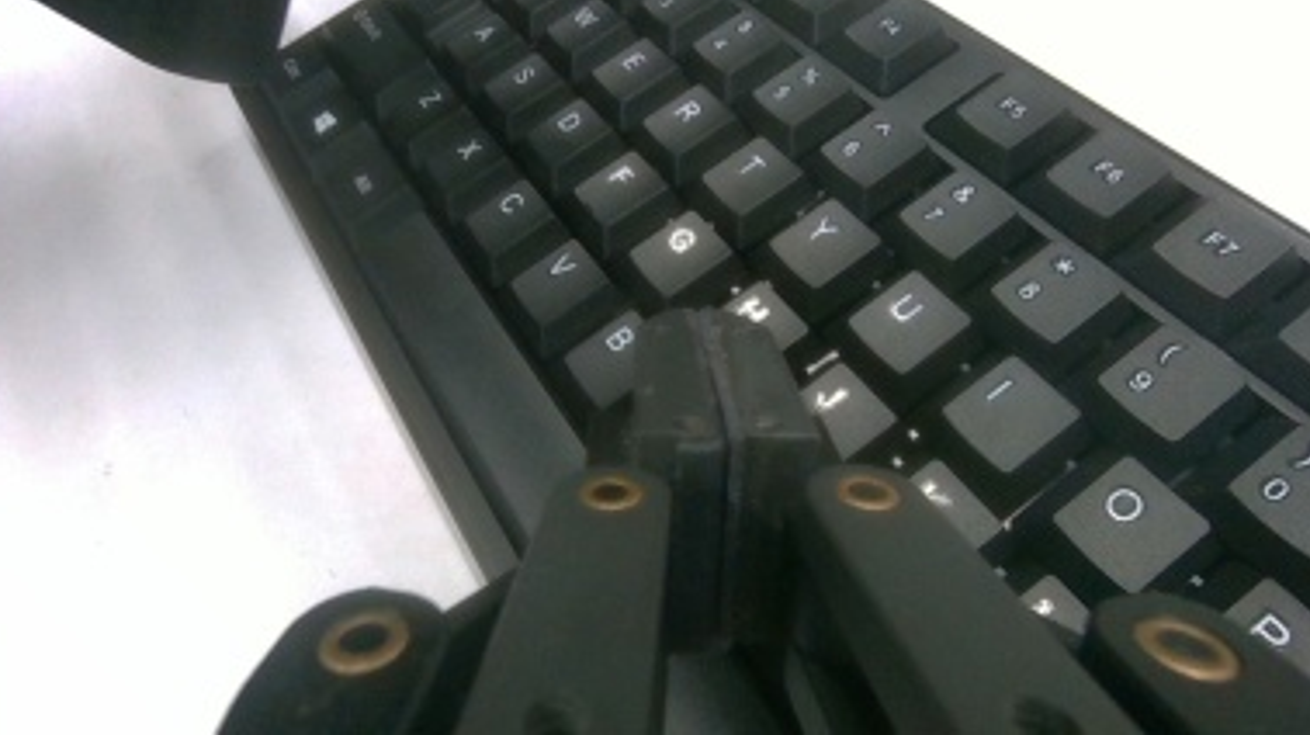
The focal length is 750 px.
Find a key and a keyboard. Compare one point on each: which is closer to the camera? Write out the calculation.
Key: at (1134, 539), depth ≈ 9.2 cm
Keyboard: at (629, 119), depth ≈ 14.8 cm
Depths: 9.2 < 14.8
Closer: key
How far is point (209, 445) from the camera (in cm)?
15.0
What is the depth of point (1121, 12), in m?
0.163
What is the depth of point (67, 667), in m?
0.133
